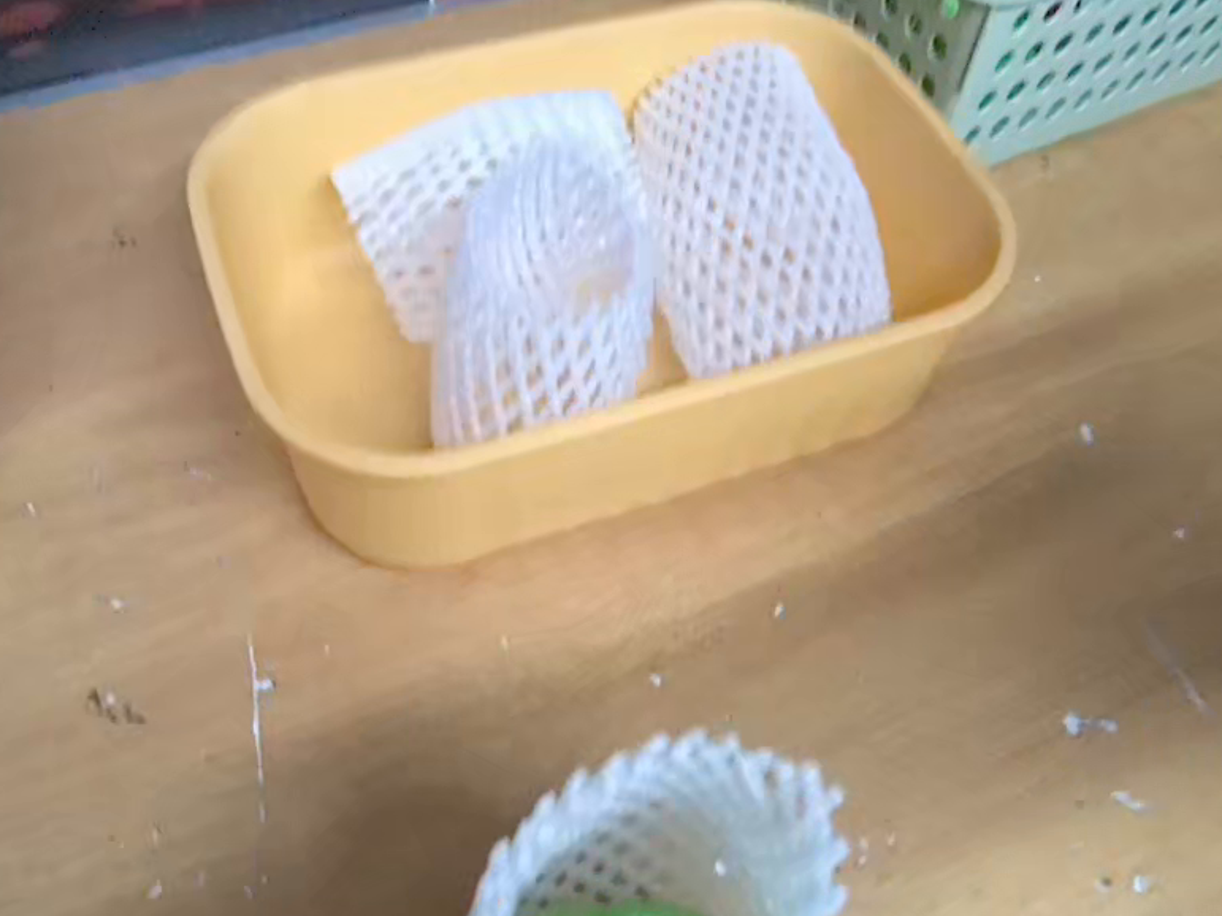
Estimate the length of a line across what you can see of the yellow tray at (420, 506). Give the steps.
Physical size ≈ 16.1 cm
Edges: (541, 34), (684, 492)
Size in pixels = √((684 - 541)² + (492 - 34)²) = 480 px
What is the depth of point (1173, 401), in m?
0.386
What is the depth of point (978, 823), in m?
0.301
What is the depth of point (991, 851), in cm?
29.7
